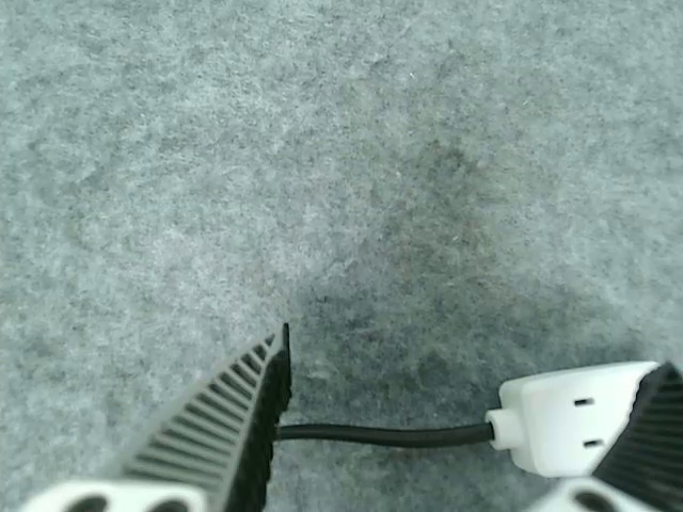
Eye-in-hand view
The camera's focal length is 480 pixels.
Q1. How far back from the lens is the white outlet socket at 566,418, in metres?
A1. It's about 0.145 m away.

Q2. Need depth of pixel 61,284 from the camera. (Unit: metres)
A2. The depth is 0.155 m.

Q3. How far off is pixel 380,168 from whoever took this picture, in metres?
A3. Estimated at 0.178 m.

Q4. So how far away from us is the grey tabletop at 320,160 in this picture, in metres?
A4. The grey tabletop at 320,160 sits about 0.176 m away.

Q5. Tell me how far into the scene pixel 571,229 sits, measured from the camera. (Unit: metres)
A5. Maybe 0.181 m.

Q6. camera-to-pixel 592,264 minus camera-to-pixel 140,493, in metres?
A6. Roughly 0.107 m.

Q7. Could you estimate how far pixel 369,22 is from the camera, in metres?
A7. 0.194 m from the camera.

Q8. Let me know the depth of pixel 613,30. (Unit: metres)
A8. I'd say 0.208 m.

